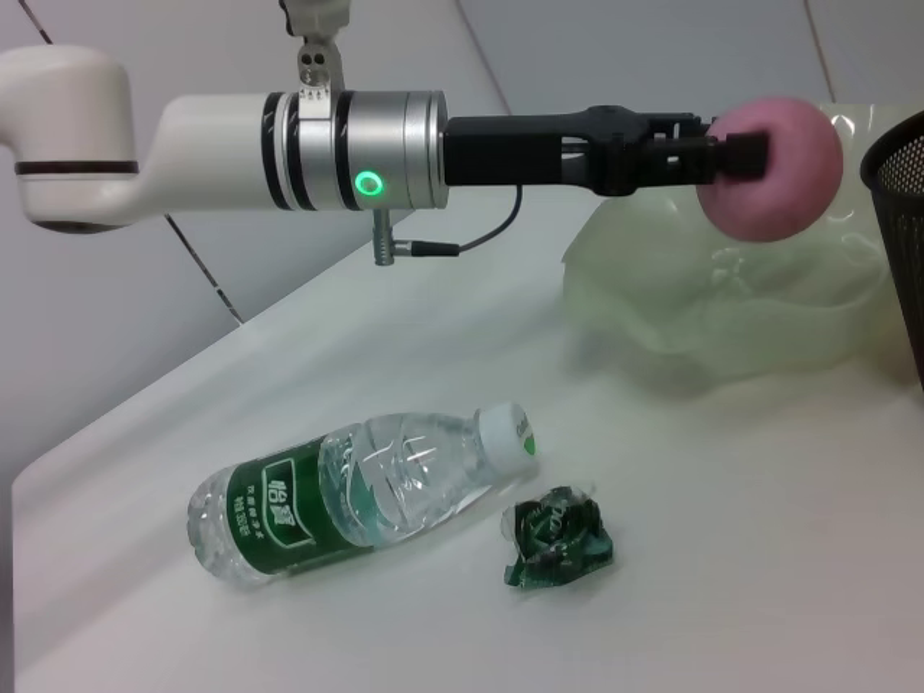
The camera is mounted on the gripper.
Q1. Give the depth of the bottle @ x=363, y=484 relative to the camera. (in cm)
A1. Roughly 41.1 cm

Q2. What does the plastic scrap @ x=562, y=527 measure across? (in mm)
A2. Roughly 38 mm

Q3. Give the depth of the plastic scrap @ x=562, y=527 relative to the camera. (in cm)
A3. Roughly 35.9 cm

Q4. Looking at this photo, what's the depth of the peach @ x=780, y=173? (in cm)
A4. Roughly 37.2 cm

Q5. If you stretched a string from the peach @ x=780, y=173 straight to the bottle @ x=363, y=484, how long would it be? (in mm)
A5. Roughly 231 mm

